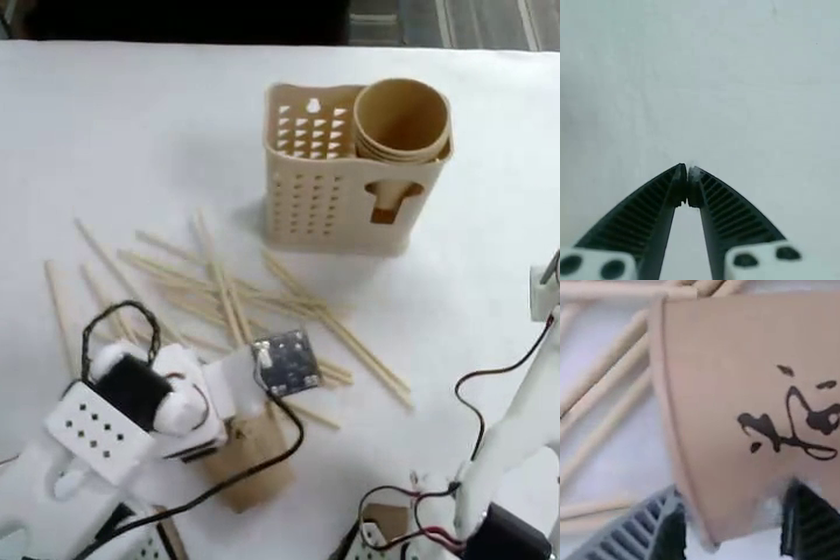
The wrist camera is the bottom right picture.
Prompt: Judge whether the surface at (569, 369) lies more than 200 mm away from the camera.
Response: no

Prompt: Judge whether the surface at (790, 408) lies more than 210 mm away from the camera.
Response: no

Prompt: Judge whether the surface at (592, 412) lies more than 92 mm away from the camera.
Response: yes

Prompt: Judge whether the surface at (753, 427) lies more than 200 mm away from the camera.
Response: no

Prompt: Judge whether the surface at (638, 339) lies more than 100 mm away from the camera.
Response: yes

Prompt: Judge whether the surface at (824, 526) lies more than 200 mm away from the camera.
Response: no

